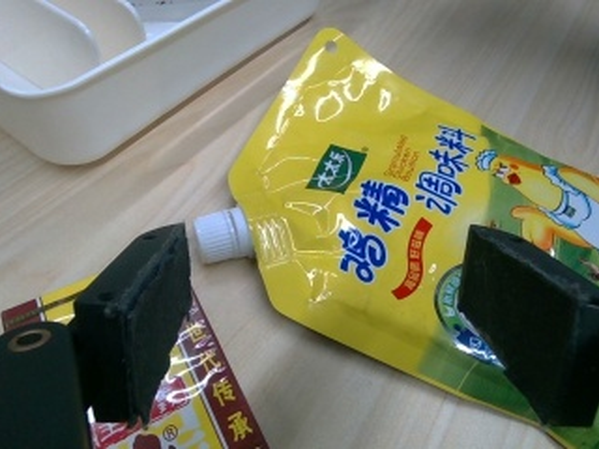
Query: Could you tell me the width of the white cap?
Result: about 0.8 in
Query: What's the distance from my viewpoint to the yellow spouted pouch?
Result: about 7.0 in
